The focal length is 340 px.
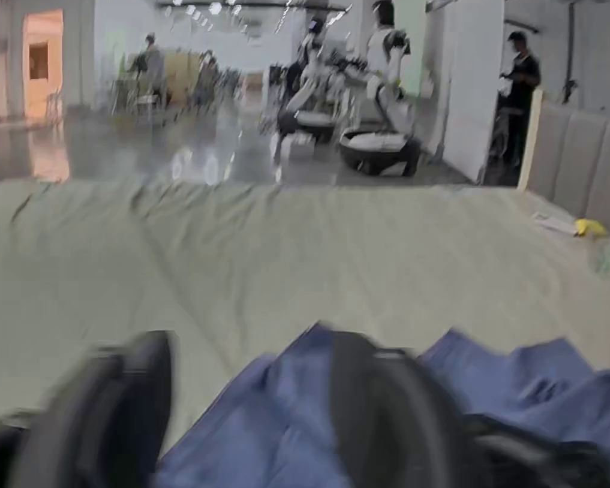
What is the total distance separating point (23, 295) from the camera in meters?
0.424

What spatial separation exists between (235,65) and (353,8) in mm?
2745

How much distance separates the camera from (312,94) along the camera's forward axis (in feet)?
13.084

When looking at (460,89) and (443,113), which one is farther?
(443,113)

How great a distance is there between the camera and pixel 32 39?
4.652 m

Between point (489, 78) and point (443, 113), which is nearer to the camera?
point (489, 78)

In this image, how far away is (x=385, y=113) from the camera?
2882 mm

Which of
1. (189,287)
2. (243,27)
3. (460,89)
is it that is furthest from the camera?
(243,27)

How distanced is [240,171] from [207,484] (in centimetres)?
293.9

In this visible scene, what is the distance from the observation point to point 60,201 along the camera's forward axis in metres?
0.766

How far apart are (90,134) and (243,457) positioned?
514.4 centimetres

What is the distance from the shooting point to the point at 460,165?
3120 millimetres

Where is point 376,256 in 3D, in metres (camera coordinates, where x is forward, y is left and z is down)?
(0.687, -0.144, 0.027)

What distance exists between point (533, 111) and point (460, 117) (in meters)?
2.185

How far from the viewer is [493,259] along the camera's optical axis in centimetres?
70.0

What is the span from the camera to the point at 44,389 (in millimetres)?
299

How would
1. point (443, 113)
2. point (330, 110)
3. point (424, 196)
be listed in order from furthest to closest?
point (330, 110) → point (443, 113) → point (424, 196)

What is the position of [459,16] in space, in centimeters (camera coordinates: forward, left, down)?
(276.3, -168.4, -220.8)

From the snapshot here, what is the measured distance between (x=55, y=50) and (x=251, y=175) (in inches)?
238.17

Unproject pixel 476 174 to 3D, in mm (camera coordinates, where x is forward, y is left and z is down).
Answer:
(2816, -1557, -560)

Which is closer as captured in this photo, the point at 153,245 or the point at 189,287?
the point at 189,287

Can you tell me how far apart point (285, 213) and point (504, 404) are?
631 mm

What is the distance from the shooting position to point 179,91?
5.864 m
